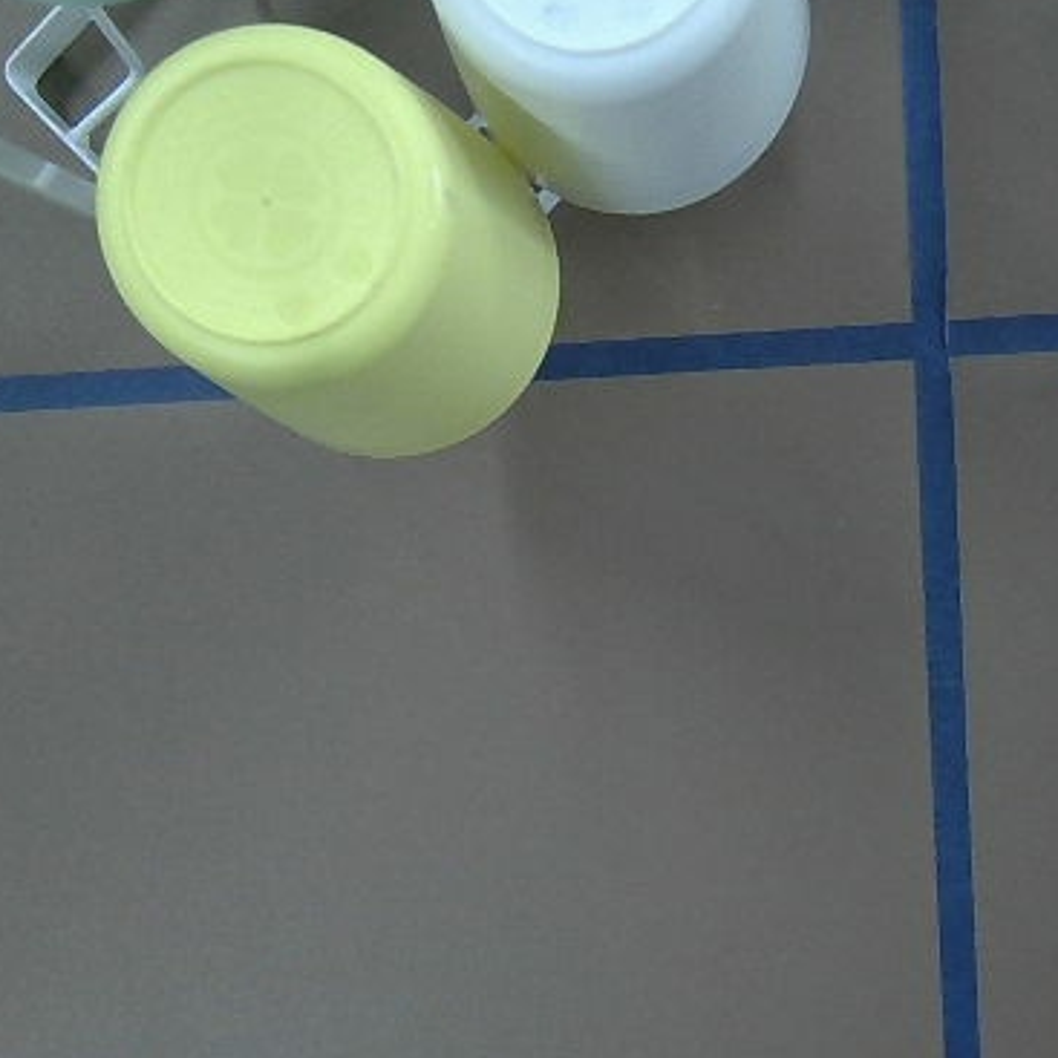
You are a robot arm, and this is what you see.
- Give me the longest visible dimension of the yellow cup. Measure in centimeters. Answer in a sentence.
- Based on the photo, the length of the yellow cup is estimated at 9.4 centimetres.
- Tell me if the yellow cup would slide into a 2.6 centimetres opening without touching the sides. (Y/N)
- N
